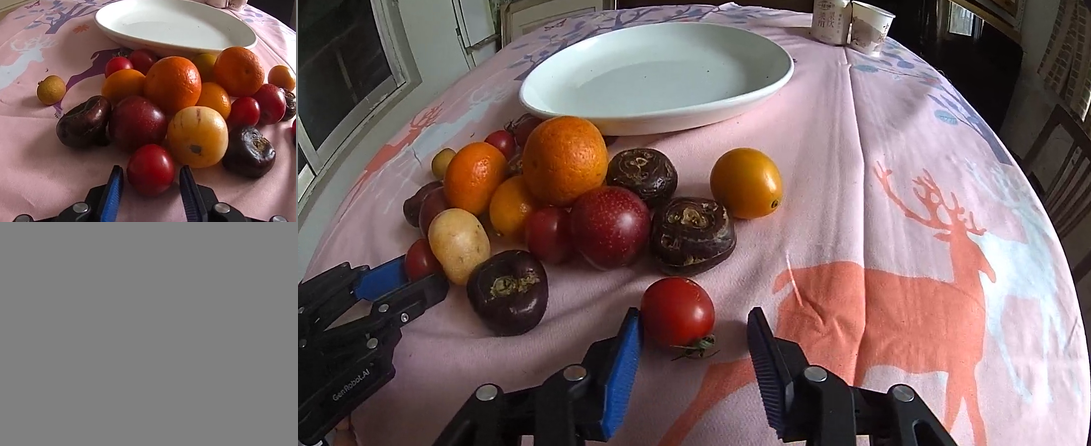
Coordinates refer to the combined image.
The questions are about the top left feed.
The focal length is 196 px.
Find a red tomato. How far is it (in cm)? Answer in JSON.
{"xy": [151, 169], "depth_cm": 10.8}
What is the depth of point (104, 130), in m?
0.133
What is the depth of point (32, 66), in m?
0.221
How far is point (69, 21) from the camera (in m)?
0.339
